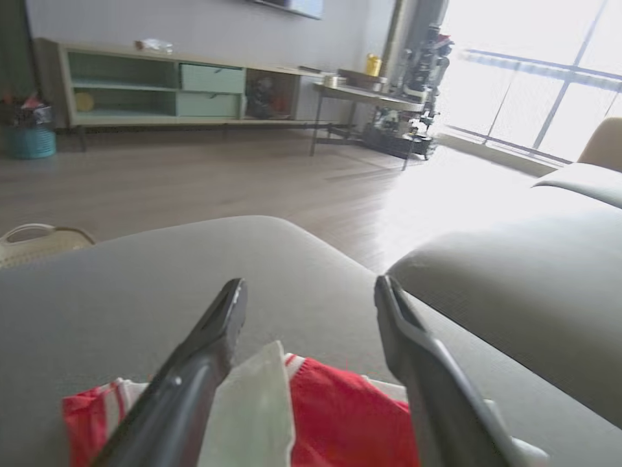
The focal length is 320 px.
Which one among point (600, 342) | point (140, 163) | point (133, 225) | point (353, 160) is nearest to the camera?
point (600, 342)

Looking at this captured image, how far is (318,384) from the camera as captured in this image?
0.696 feet

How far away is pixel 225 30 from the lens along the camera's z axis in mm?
2334

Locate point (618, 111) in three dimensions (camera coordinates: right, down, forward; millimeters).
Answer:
(2720, -1079, 2838)

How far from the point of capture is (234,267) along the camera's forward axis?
16.30 inches

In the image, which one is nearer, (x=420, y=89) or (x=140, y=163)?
(x=140, y=163)

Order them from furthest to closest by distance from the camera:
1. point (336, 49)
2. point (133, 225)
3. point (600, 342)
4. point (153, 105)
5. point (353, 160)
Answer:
point (336, 49) → point (353, 160) → point (153, 105) → point (133, 225) → point (600, 342)

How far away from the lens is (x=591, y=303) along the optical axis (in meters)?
0.51

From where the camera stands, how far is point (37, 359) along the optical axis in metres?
0.26

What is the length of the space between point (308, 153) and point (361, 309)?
2.21 m

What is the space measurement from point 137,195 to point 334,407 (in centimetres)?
144.7

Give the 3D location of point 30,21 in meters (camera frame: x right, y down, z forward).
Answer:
(-1.413, -1.073, 1.590)

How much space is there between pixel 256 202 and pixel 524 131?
10.547ft

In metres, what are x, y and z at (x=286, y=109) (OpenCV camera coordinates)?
(-0.191, -0.979, 2.614)

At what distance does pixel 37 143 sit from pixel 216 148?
98.0 cm

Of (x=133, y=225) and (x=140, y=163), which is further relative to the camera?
(x=140, y=163)

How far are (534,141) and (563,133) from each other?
24.9 cm

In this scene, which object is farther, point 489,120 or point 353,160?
point 489,120

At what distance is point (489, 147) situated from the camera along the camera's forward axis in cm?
351.3

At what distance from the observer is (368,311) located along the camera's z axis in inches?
14.71

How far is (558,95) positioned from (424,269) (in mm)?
3615

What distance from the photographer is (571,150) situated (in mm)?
3140

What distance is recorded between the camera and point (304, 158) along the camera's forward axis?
232.1 centimetres
